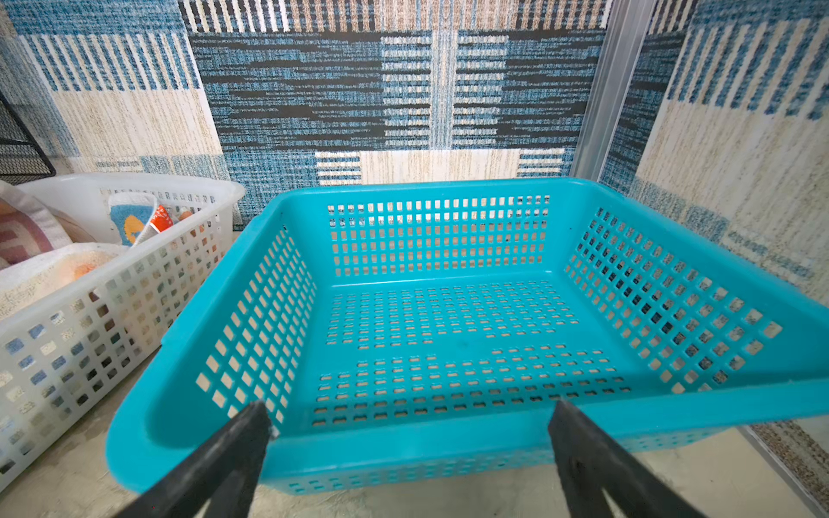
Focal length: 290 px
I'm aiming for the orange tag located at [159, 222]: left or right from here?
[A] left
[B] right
[A] left
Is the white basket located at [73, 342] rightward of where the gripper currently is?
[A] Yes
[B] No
[B] No
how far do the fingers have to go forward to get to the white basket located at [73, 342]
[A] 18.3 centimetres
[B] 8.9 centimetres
[B] 8.9 centimetres
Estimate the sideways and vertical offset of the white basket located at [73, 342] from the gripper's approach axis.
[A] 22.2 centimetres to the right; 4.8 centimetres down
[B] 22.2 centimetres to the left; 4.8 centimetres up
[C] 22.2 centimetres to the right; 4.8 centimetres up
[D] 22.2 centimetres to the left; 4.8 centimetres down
[D] 22.2 centimetres to the left; 4.8 centimetres down
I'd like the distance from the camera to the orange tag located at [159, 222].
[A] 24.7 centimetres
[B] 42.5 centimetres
[A] 24.7 centimetres
